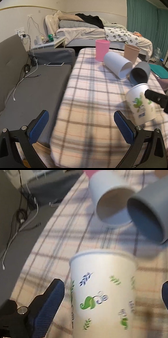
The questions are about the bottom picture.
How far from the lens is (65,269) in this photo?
223 millimetres

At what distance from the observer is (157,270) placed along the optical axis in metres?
0.156

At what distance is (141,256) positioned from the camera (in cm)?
17.7

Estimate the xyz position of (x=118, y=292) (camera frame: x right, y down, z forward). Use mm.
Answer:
(26, 31, 110)

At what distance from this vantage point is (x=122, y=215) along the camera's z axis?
0.729ft

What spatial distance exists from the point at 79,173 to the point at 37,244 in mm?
546

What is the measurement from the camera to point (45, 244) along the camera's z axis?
0.933 ft

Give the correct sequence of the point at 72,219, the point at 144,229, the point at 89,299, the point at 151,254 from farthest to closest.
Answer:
the point at 72,219 → the point at 144,229 → the point at 151,254 → the point at 89,299

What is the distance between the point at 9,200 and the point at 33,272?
771mm

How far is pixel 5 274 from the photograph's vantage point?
660 millimetres

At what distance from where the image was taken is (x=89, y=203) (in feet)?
0.993

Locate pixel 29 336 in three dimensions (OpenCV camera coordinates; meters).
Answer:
(-0.030, 0.042, 0.063)

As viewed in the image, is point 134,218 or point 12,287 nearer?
point 134,218

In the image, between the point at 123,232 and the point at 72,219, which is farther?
the point at 72,219

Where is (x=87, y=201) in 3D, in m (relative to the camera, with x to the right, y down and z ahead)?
(0.006, -0.118, 0.314)

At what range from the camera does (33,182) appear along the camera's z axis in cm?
86.2

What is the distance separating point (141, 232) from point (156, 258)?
0.047m

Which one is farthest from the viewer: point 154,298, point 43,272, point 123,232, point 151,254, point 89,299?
point 43,272

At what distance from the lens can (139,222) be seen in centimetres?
19.6

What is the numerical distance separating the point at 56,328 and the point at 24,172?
1.260 meters

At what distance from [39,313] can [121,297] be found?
2.52 inches
